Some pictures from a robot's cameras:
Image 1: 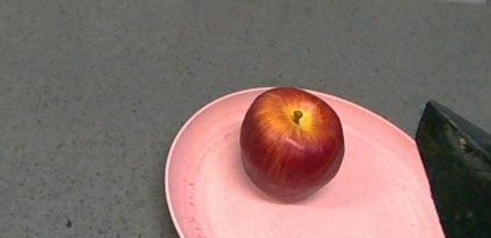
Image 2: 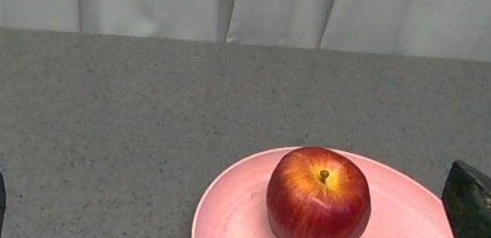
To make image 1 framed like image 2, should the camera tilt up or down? Up
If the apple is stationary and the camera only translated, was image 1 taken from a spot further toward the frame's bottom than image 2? Yes
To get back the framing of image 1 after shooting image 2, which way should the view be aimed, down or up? Down
